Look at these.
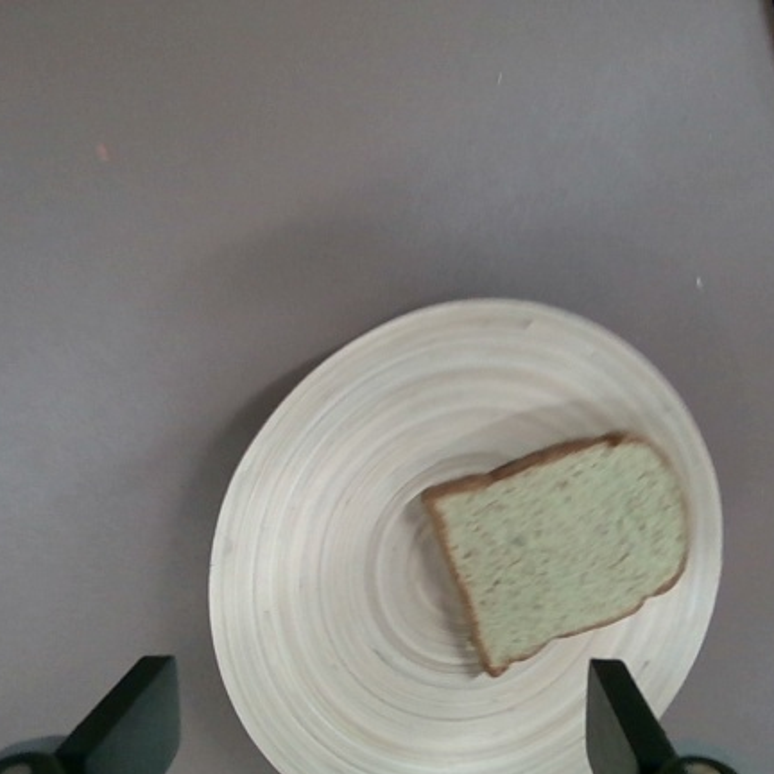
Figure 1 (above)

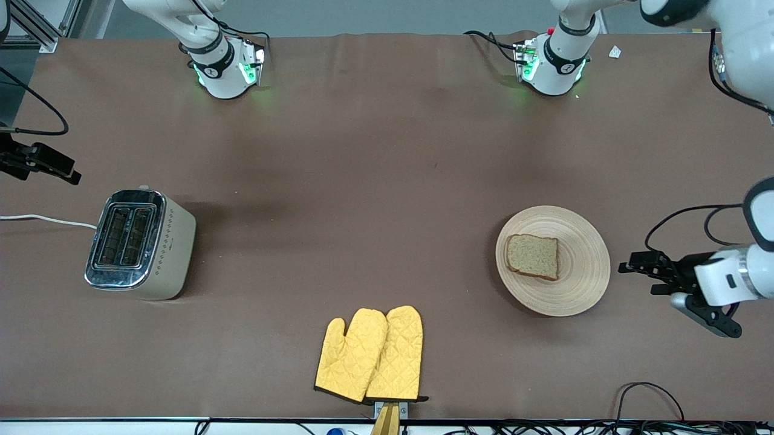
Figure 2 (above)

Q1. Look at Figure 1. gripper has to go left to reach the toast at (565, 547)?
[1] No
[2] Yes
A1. [1] No

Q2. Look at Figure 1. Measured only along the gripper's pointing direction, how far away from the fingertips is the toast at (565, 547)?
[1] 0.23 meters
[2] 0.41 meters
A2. [1] 0.23 meters

